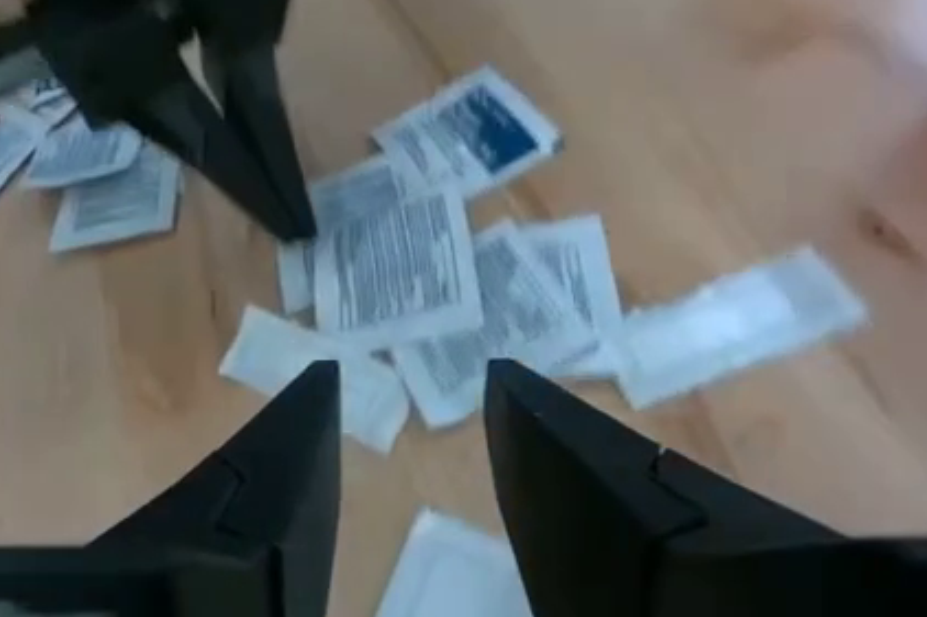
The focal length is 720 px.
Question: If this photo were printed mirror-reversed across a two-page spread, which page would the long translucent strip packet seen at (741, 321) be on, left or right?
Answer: Left.

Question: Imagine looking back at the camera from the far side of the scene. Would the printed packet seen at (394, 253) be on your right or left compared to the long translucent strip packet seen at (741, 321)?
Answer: Right.

